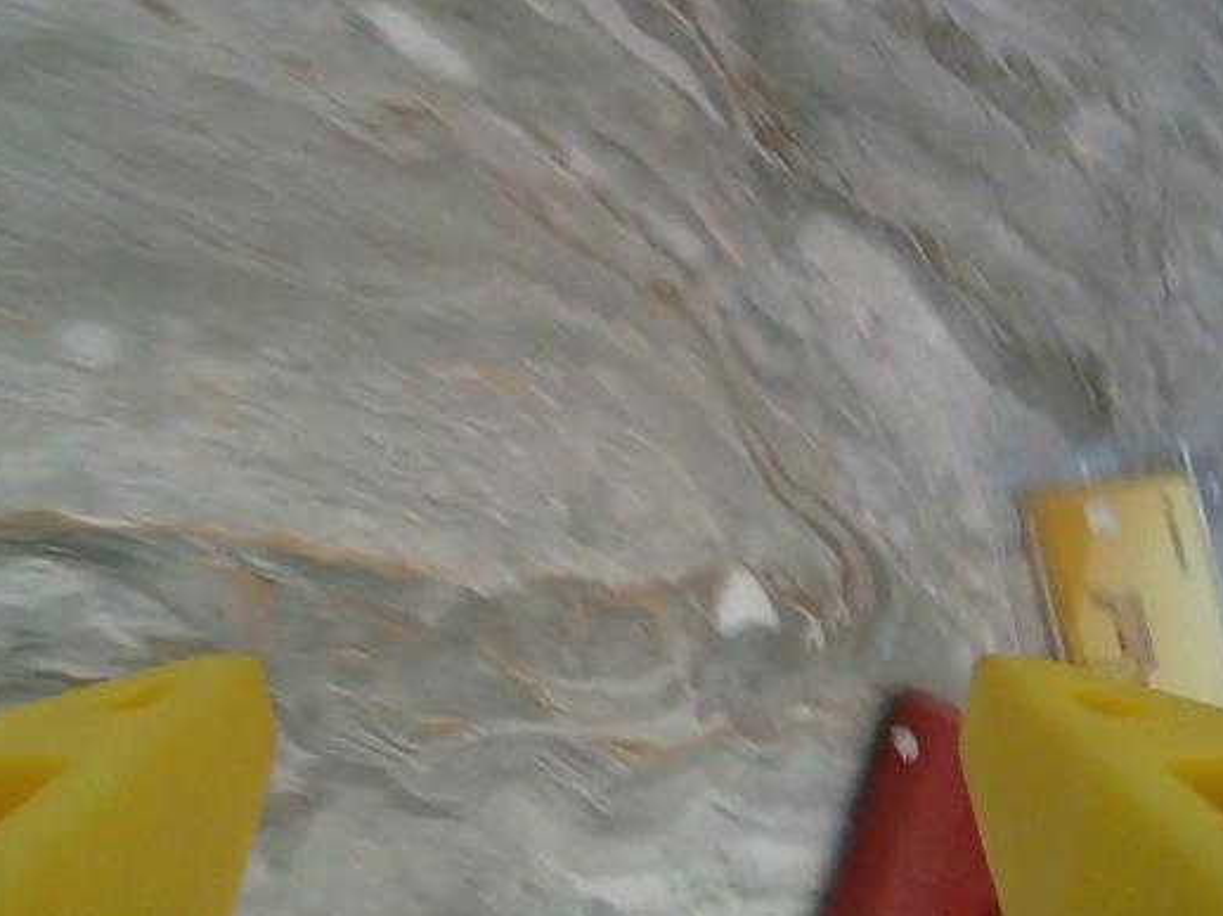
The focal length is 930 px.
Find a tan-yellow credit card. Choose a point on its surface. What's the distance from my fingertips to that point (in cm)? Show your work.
Where the fingertips would meet: pixel (616, 708), depth ≈ 9.3 cm
Tan-yellow credit card: pixel (1120, 545), depth ≈ 30.7 cm
Ahead = object depth - fingertip depth = 30.7 - 9.3 = 21.4 cm
Right of the fingertips ≈ 17.1 cm
Down from the fingertips ≈ 2.7 cm
Straight-line distance = √(ahead² + right² + down²) = √(21.4² + 17.1² + 2.7²) = 27.5 cm
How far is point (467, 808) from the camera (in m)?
0.214
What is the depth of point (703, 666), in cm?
25.4
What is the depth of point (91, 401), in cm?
19.3
